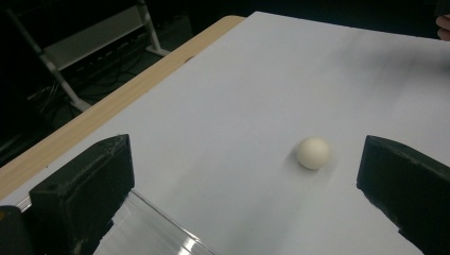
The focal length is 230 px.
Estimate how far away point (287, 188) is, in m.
0.281
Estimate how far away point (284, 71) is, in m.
0.439
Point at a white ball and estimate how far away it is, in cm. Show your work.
Location: (313, 149)
Edges: (302, 164), (326, 141)
Apparent size = sqrt((326 - 302)**2 + (164 - 141)**2) = 33 px
Real size ~ 3.9 cm
Depth = focal length * real size / apparent size = 230 * 3.9 / 33 = 27.2 cm
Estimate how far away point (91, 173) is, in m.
0.062
